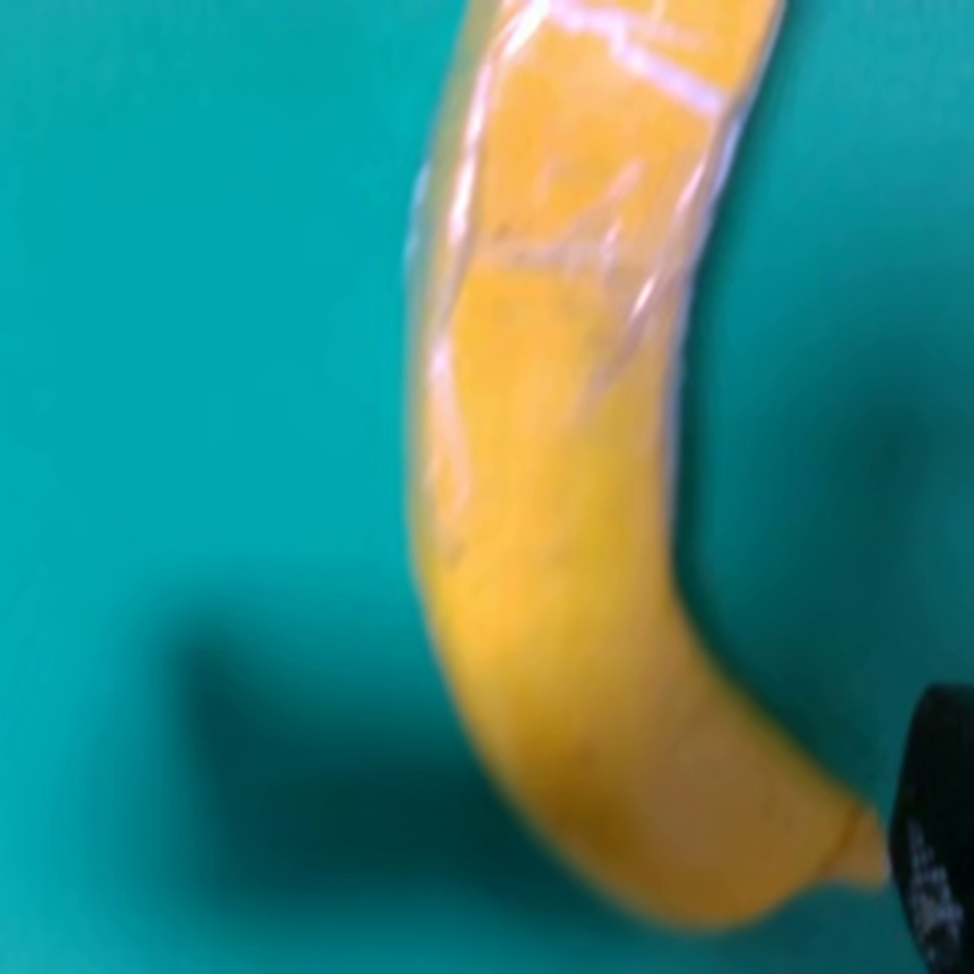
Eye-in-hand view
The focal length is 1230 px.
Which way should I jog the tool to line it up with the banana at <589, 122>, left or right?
right
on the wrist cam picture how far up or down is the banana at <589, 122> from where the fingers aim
up by 5.9cm
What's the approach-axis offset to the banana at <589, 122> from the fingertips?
5.0cm
